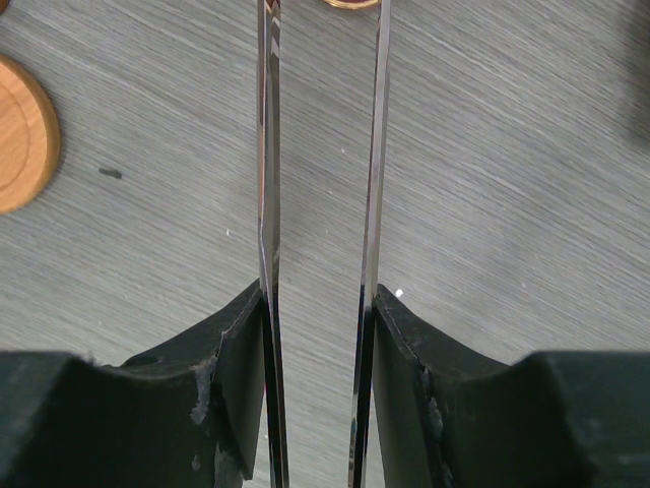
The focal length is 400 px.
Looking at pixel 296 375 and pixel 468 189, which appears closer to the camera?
pixel 468 189

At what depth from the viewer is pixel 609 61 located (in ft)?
0.76

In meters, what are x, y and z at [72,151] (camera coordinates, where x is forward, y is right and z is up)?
(0.231, -0.149, 0.054)

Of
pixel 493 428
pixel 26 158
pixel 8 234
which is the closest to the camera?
pixel 493 428

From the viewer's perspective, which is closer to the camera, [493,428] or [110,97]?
[493,428]

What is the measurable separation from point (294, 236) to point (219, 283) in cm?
5.5

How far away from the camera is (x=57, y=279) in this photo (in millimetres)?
245

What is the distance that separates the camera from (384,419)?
10.2 cm

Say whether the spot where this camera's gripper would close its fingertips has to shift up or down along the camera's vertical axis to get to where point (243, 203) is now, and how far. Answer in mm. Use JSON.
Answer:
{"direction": "up", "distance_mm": 42}

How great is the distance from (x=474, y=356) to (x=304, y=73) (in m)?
0.20

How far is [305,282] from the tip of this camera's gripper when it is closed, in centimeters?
10.2

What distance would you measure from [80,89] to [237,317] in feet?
0.65

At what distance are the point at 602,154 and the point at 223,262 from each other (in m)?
0.24

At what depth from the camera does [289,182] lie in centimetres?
23.9

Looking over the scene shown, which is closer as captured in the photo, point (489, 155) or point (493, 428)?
point (493, 428)

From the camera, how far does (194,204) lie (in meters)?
0.24

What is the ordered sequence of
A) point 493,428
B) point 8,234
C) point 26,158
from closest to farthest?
point 493,428 → point 26,158 → point 8,234

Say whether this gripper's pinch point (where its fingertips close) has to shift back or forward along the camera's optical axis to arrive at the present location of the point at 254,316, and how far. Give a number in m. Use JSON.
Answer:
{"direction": "back", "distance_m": 0.039}

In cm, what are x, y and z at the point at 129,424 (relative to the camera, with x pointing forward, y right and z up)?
(4.8, -2.4, -2.2)

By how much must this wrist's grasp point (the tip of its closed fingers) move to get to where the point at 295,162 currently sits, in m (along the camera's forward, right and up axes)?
(0.087, -0.016, 0.066)

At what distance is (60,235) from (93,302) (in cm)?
4.6

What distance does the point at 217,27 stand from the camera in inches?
8.68

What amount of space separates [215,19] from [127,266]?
0.15m

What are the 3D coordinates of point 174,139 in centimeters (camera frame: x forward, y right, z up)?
(23.1, -8.9, 6.1)

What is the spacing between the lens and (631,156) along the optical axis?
9.55 inches

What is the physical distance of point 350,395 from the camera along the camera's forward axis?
0.27 meters

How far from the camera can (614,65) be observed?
232 mm
